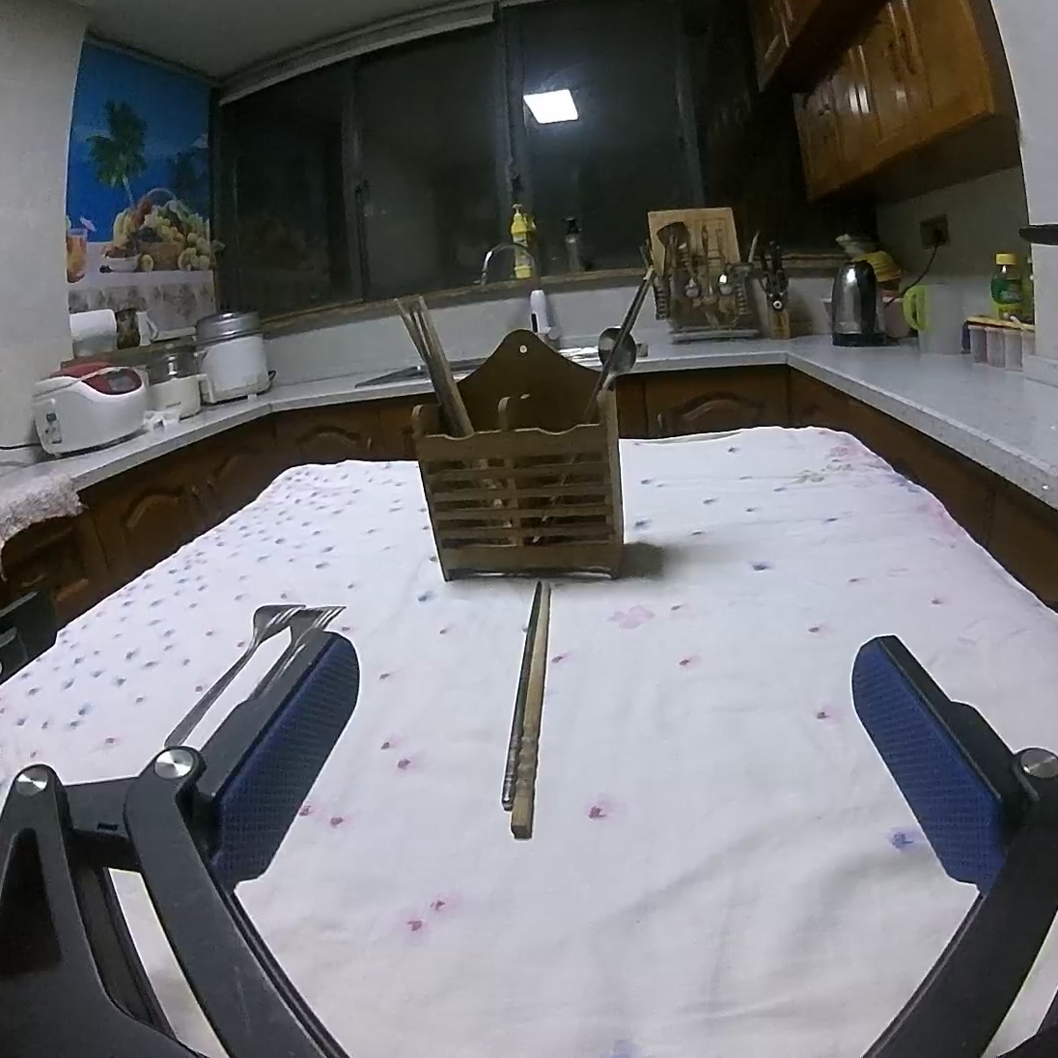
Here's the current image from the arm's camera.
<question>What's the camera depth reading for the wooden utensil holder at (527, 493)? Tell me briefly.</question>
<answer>It's 43.4 cm away.</answer>
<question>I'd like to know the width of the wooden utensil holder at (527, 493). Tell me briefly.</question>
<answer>My estimate is 15.2 cm.</answer>
